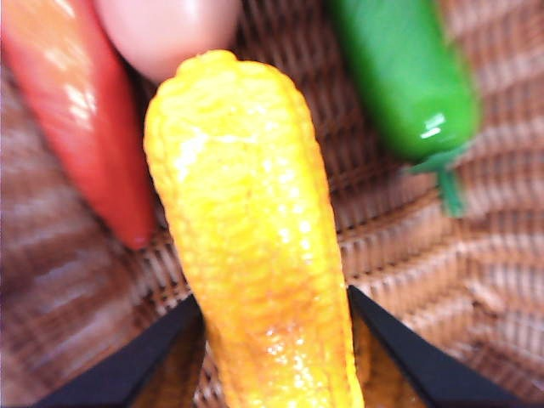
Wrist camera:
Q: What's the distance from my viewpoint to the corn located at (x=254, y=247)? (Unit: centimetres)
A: 8.9
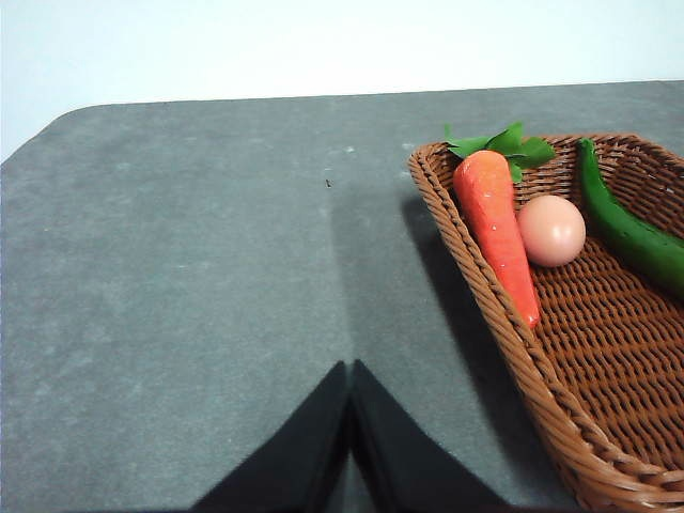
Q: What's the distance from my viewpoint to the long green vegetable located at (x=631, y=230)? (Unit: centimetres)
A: 33.1
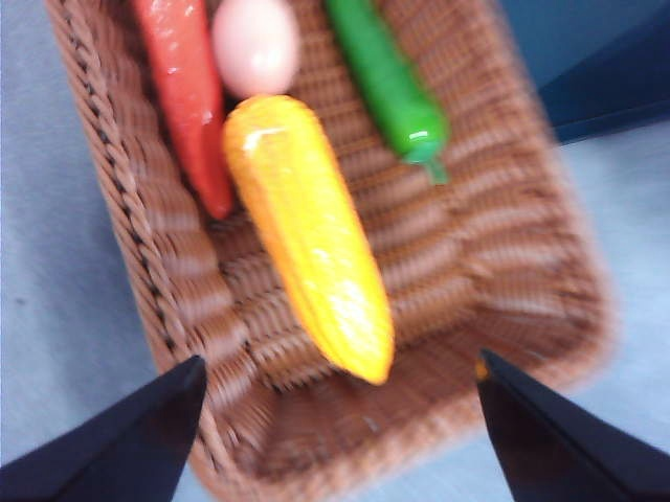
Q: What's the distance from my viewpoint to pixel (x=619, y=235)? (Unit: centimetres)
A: 30.4
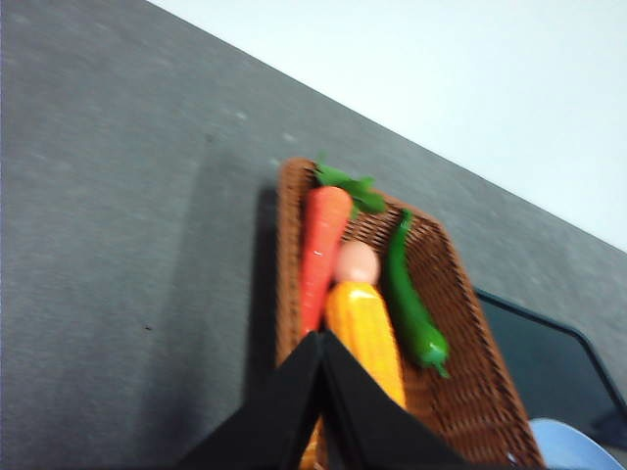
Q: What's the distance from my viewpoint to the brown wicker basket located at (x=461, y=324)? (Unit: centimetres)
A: 39.1
